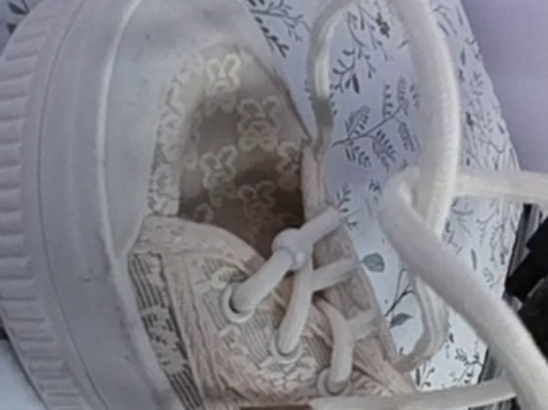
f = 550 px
<question>the camera and the spot at pixel [518, 273] less than 32 cm apart? Reply YES or NO.</question>
<answer>YES.</answer>
<question>Is the gap between the camera and the shoe at pixel [92, 205] smaller than 4 cm? Reply YES or NO.</question>
<answer>NO.</answer>
<question>What's the as-the-crow-flies distance from the spot at pixel [518, 273] to the shoe at pixel [92, 205]? In cm, please. Digits only.</question>
<answer>14.8</answer>
<question>how far apart the spot at pixel [361, 307] and the spot at pixel [201, 325]
In cm, please. Digits only.</question>
<answer>5.1</answer>
<question>Depth difference? the spot at pixel [332, 215] vs. the spot at pixel [162, 197]. In cm, please. Digits only.</question>
<answer>3.5</answer>
